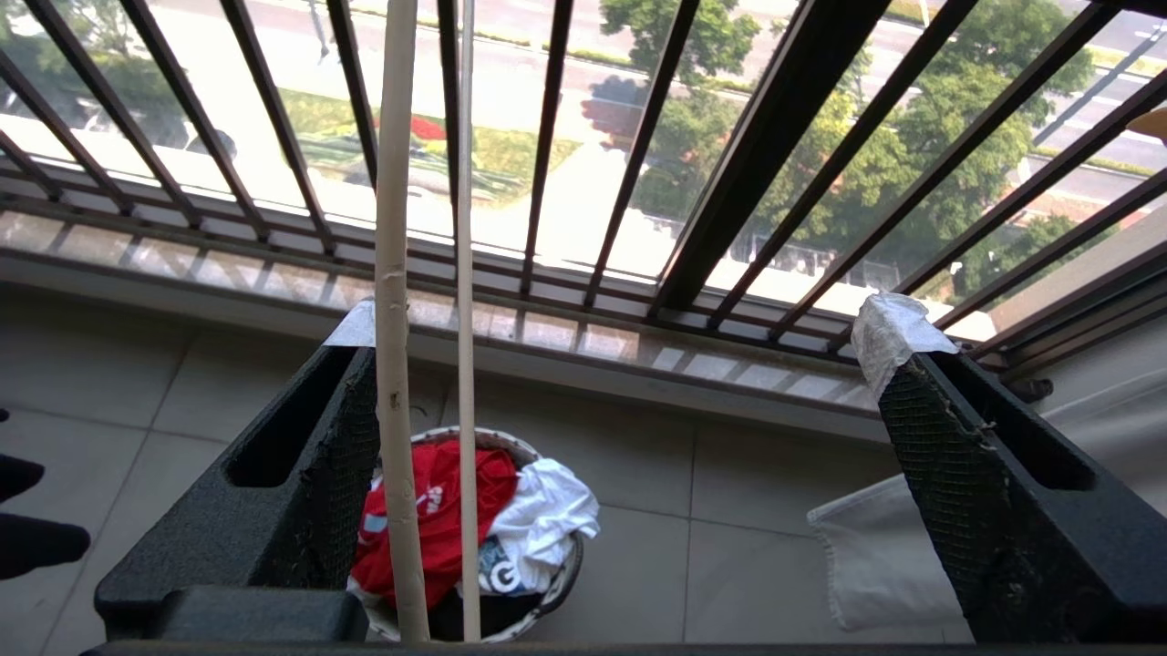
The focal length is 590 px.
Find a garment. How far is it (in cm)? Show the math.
Position in the image: (552, 508)
Edges: (509, 594), (573, 475)
Apparent span = sqrt((573 - 509)**2 + (594 - 475)**2) = 135 px
Physical span ~ 20.4 cm
Depth = focal length * physical span / apparent span = 590 * 20.4 / 135 = 89.2 cm
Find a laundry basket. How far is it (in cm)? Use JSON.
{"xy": [492, 438], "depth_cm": 101.3}
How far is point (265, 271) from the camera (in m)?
1.14
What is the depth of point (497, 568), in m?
0.92
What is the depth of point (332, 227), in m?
1.12
